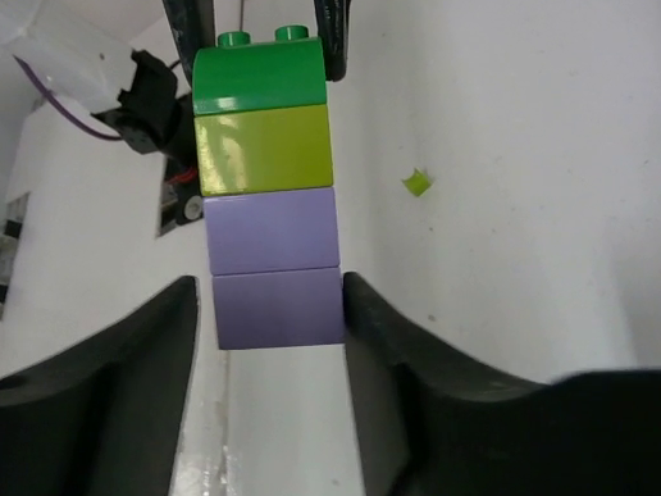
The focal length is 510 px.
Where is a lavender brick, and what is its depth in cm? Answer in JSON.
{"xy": [272, 309], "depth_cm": 12.0}
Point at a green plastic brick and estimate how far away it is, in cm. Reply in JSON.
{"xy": [240, 76], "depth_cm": 12.0}
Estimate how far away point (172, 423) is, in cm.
11.4
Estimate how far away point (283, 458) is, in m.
0.42
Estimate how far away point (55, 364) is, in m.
0.09
